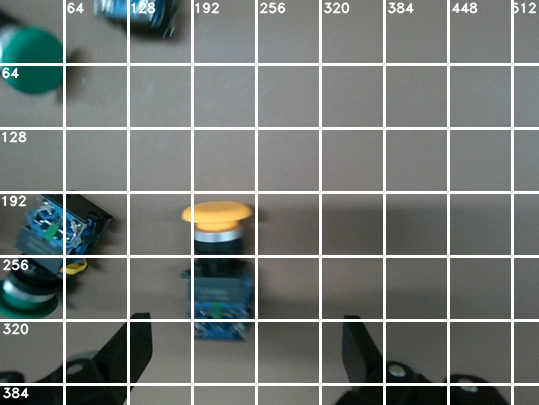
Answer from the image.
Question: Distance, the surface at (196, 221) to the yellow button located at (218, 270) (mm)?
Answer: 32

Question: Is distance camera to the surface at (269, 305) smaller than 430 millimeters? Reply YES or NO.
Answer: YES

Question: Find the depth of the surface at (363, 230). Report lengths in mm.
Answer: 207

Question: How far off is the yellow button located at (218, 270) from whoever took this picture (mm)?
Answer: 191

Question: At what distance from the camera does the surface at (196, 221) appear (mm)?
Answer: 185

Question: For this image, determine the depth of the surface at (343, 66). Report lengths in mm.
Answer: 195

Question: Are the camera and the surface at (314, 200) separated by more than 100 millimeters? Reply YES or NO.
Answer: YES

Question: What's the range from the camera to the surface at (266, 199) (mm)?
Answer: 210

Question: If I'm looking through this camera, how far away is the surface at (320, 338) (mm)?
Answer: 218

